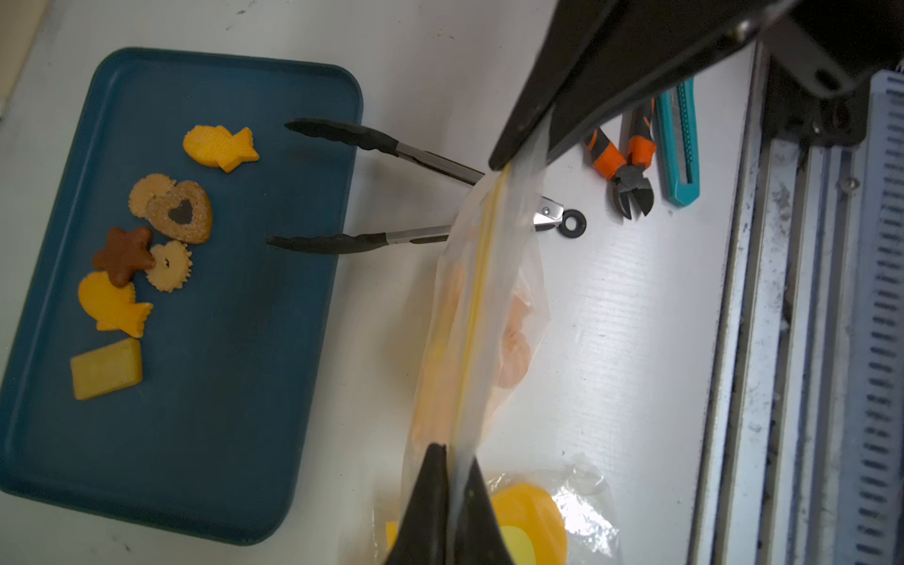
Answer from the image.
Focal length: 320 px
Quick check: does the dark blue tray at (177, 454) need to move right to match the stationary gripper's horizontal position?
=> Yes
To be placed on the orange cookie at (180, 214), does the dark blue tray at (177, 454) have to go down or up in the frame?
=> up
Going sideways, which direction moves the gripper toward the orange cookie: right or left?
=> left
